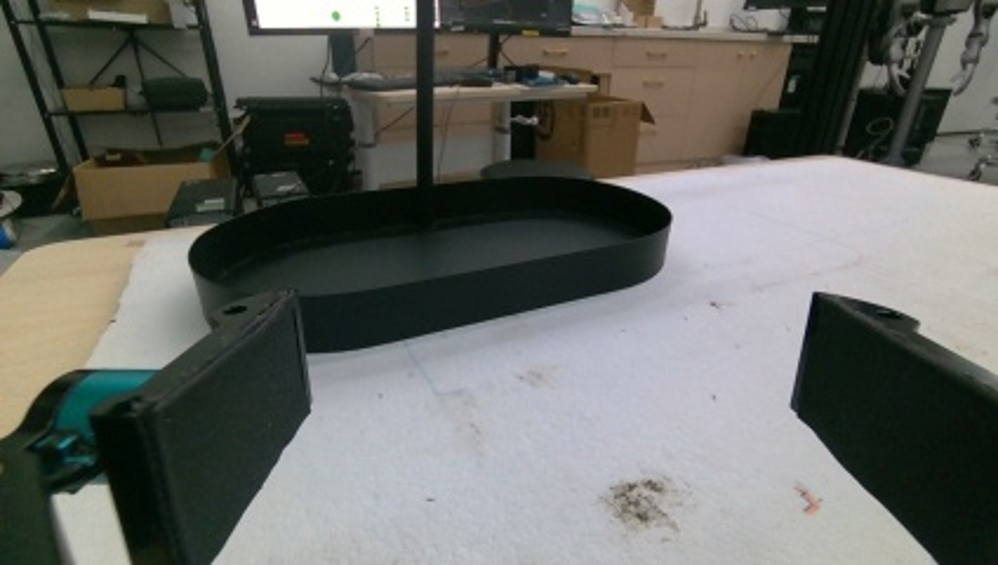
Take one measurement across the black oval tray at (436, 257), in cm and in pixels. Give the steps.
True span ≈ 25.7 cm
Edges: (199, 290), (668, 231)
Span in pixels = √((668 - 199)² + (290 - 231)²) = 473 px
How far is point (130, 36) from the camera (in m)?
2.444
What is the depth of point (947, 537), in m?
0.063
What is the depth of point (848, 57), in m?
1.429
